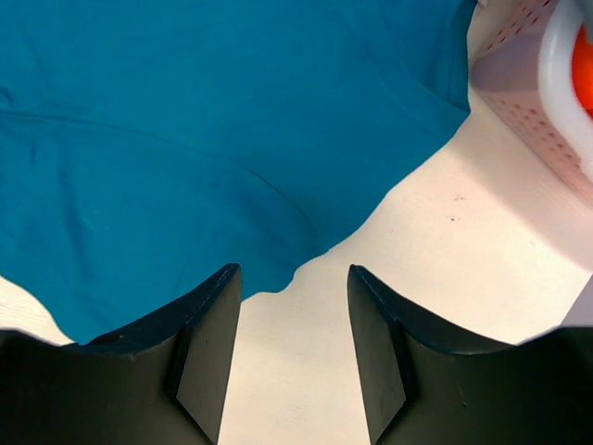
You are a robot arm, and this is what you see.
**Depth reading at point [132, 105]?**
0.202 m

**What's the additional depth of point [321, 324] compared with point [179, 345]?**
0.201 m

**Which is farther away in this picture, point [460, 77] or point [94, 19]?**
point [460, 77]

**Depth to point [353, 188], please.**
0.248 m

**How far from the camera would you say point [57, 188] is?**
0.204 m

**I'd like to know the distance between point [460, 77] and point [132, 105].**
0.214 m

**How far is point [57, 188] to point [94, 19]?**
0.093 m

